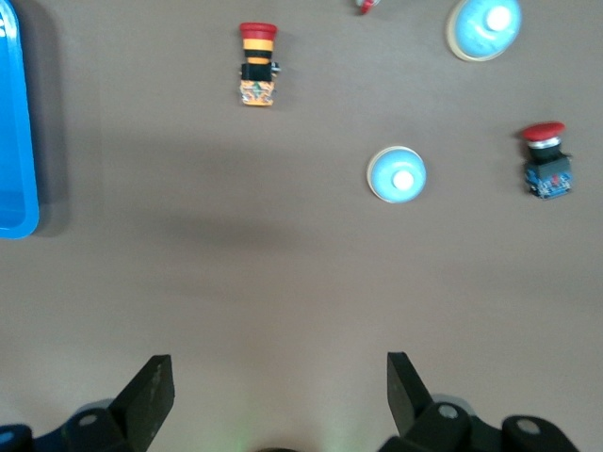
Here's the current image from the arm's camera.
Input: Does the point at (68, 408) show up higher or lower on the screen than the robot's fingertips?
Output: lower
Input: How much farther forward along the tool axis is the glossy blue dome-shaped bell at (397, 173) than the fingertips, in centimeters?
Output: 23.1 centimeters
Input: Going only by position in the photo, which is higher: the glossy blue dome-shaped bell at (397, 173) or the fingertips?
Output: the glossy blue dome-shaped bell at (397, 173)
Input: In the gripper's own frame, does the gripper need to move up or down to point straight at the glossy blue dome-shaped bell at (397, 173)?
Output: up
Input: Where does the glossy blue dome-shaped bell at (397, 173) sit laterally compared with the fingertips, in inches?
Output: 4.4 inches to the right
